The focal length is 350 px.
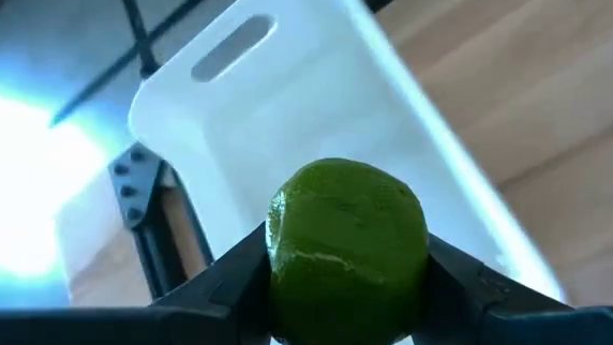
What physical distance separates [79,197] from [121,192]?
0.317 feet

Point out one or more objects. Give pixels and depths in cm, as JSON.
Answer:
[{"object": "white tray", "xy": [280, 119], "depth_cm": 25.6}]

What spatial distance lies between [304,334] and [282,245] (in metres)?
0.020

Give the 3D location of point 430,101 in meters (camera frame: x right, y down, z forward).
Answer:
(0.074, -0.043, 0.208)

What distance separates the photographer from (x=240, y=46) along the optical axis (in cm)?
27.8

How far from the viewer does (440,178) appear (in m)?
0.206

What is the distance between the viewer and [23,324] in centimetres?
3.5

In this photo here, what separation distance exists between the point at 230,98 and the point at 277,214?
0.198 m

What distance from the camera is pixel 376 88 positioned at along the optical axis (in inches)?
9.02

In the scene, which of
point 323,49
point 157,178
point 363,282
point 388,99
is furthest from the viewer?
point 157,178

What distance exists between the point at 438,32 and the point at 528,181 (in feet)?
0.344

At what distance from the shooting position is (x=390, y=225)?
0.258ft

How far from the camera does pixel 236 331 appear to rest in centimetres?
6.2

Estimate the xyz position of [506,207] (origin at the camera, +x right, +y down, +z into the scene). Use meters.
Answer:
(0.107, 0.019, 0.185)

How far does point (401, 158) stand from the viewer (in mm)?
217

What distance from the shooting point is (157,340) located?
3.6cm

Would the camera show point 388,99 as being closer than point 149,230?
Yes

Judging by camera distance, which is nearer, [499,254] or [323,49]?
[499,254]
